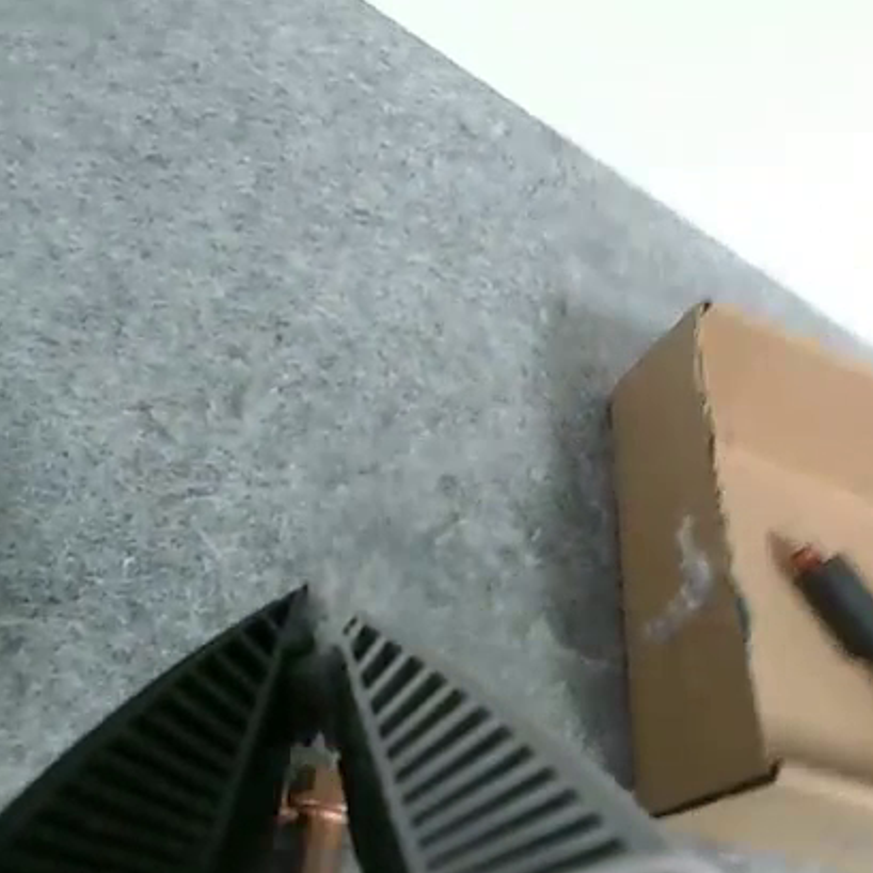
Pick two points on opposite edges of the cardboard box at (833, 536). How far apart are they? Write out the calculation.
Real span ≈ 15.2 cm
Edges: (833, 351), (833, 861)
Span in the image = 861 - 351 = 510 px
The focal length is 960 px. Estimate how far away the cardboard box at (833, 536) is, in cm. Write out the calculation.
Distance from the camera = focal length × real span / span in the image = 960 × 15.2 / 510 = 28.6 cm
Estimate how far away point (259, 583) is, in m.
0.240
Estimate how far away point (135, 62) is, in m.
0.325
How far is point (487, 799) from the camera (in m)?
0.089
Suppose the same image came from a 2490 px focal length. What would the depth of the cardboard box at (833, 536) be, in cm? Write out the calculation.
Distance from the camera = focal length × real span / span in the image = 2490 × 15.2 / 510 = 74.2 cm
